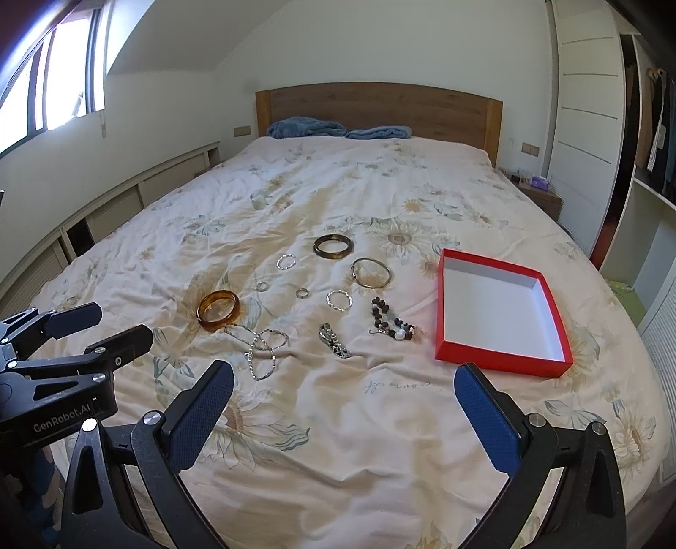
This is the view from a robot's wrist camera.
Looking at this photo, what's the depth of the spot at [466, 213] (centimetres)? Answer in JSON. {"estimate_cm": 64.3}
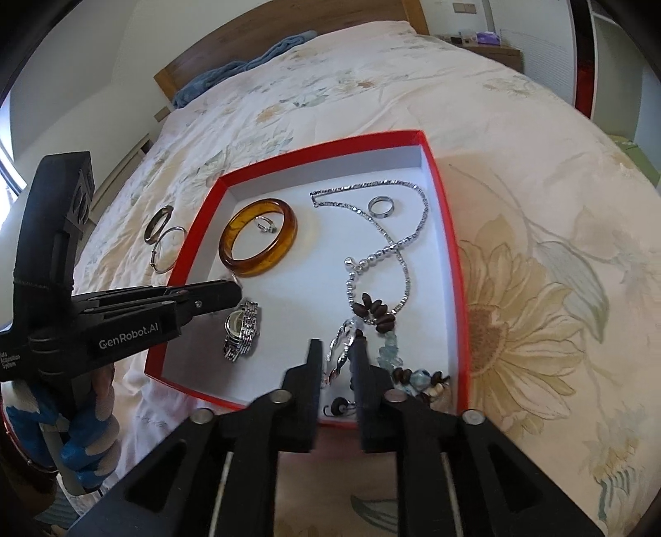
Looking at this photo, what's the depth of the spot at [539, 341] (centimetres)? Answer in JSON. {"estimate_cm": 9.9}
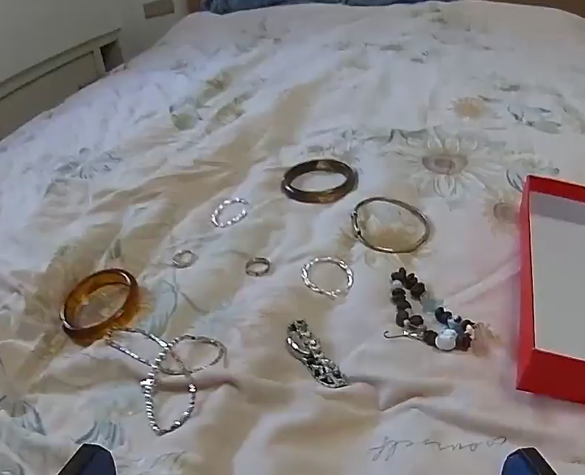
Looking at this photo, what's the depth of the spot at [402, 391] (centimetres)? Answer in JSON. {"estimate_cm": 25.1}
